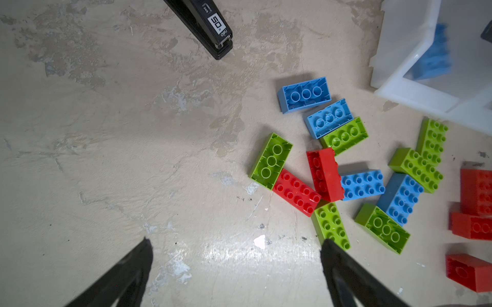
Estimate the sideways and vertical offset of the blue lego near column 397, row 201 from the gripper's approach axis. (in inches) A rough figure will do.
9 in to the right; 3 in down
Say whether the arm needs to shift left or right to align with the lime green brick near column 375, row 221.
Right
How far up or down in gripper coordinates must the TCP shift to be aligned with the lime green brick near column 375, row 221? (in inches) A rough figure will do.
4 in down
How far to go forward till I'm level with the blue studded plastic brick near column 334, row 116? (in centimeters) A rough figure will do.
~18 cm
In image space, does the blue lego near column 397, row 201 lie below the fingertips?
No
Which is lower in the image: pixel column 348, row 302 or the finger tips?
Pixel column 348, row 302
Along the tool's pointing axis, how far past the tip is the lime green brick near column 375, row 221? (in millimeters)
~110 mm
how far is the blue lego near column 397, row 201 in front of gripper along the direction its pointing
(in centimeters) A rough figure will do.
~12 cm
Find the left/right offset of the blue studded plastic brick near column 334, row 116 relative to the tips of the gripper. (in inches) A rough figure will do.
6 in to the right
